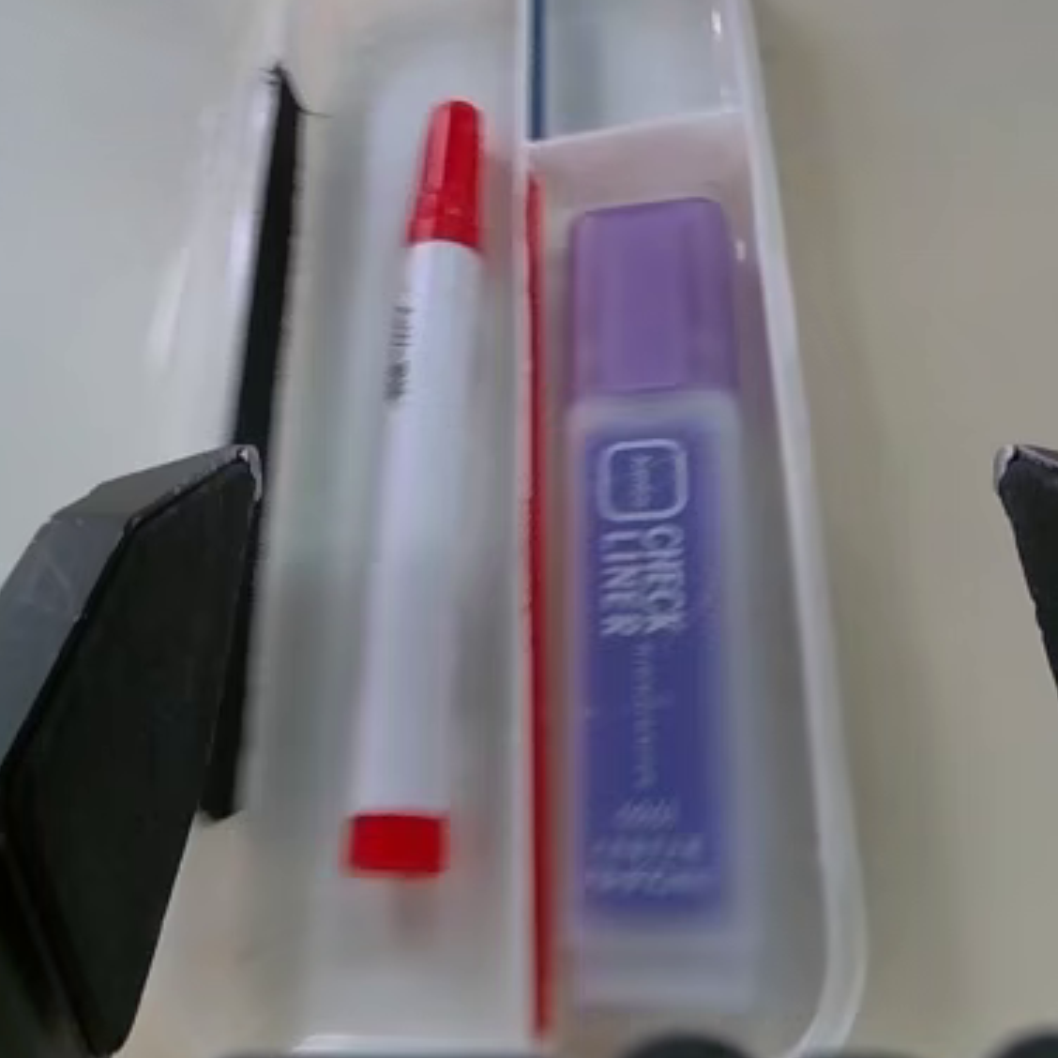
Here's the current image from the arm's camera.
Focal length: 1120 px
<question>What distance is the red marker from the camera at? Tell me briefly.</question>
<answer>Depth: 150 millimeters.</answer>
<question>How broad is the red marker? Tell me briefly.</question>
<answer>Just about 12 millimeters.</answer>
